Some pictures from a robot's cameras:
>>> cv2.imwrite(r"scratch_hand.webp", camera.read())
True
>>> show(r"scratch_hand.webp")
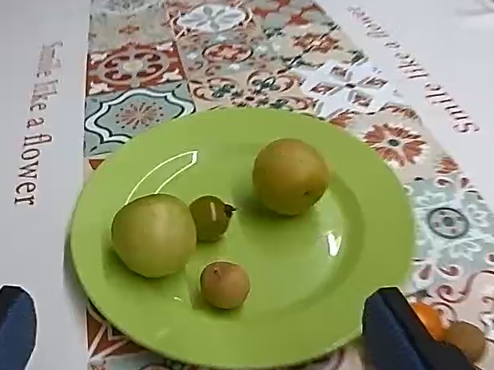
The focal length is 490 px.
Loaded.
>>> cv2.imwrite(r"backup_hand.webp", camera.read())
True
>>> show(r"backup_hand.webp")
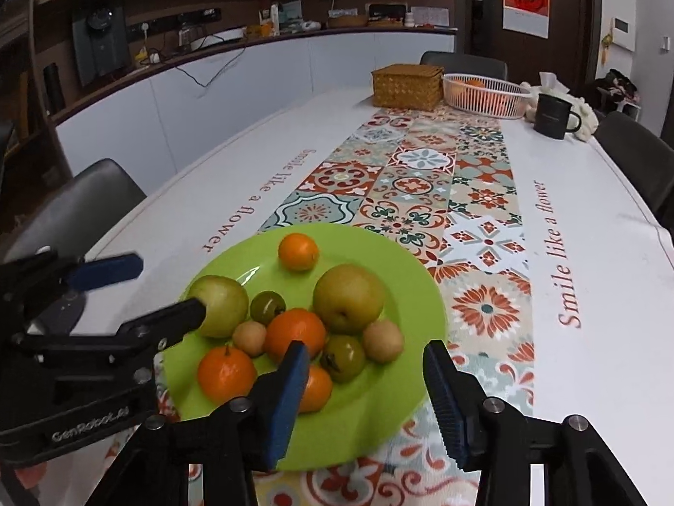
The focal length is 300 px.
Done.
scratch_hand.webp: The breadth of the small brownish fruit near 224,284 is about 0.027 m.
